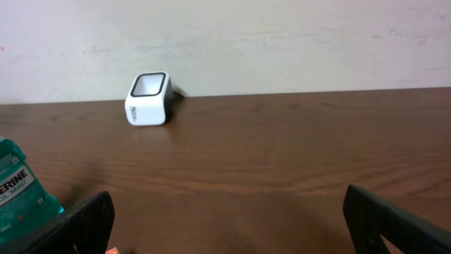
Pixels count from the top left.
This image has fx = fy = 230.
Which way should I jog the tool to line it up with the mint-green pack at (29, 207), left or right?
left
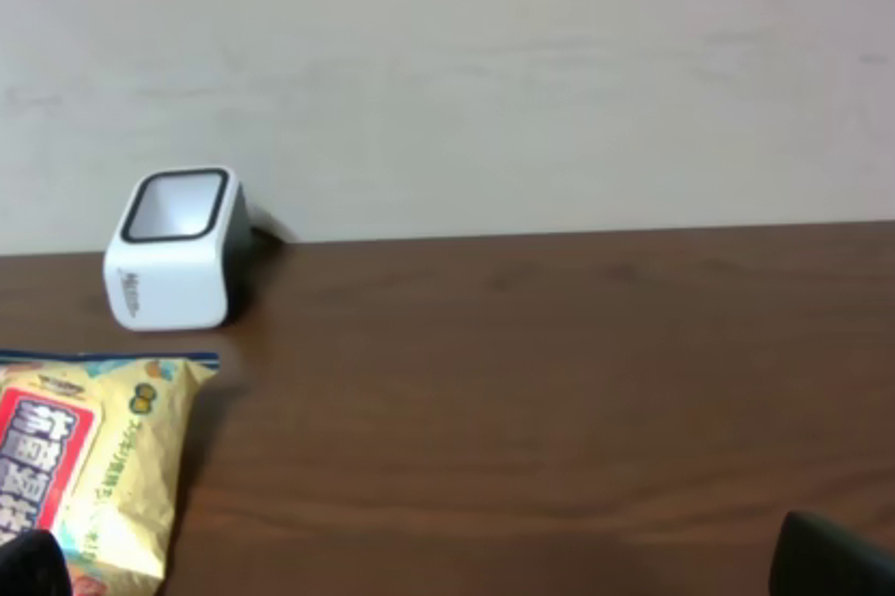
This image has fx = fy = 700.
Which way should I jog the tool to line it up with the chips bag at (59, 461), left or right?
left
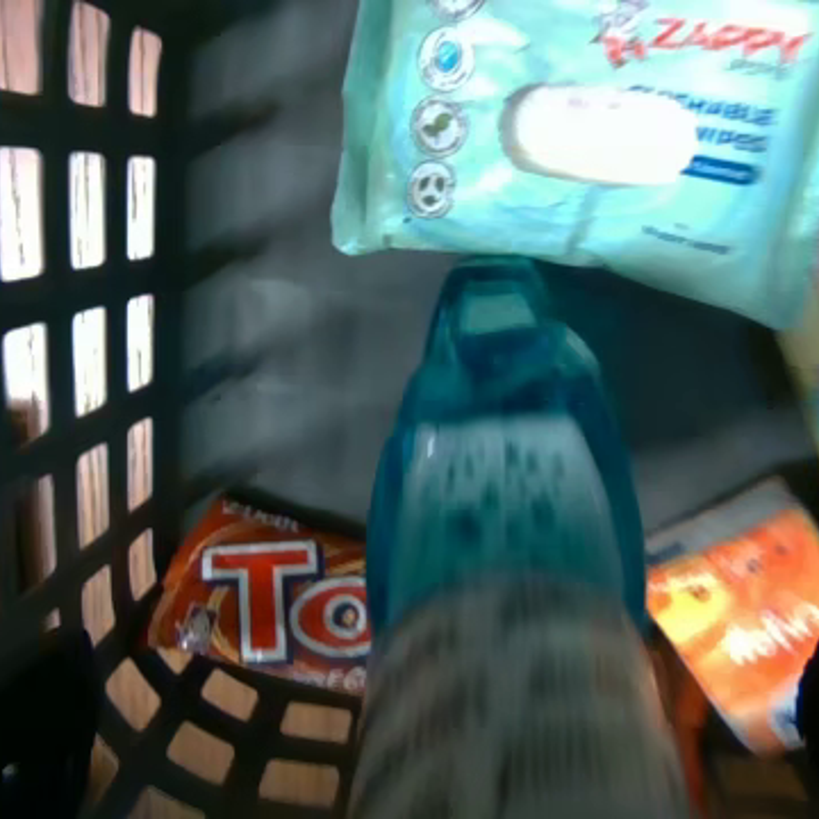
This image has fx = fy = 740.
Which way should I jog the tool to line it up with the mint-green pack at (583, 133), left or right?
right
